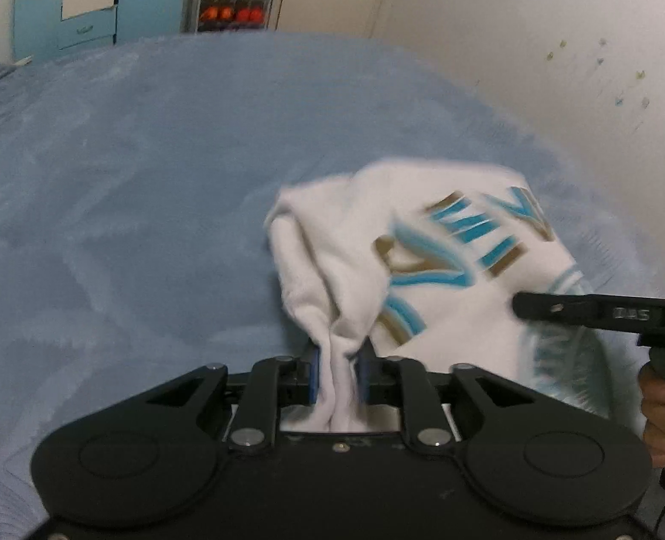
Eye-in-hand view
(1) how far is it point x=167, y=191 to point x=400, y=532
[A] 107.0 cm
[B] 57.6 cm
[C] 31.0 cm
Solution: [C]
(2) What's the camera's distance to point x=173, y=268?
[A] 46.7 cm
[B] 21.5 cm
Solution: [B]
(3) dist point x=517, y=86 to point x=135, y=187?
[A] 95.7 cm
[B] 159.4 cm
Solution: [B]
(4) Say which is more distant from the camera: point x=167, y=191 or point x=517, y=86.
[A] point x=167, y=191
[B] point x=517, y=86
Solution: [B]
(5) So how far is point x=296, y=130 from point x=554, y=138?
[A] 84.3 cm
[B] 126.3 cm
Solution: [B]
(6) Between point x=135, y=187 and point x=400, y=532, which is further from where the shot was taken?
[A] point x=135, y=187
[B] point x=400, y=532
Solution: [A]
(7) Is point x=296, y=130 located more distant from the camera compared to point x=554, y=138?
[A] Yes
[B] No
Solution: [B]
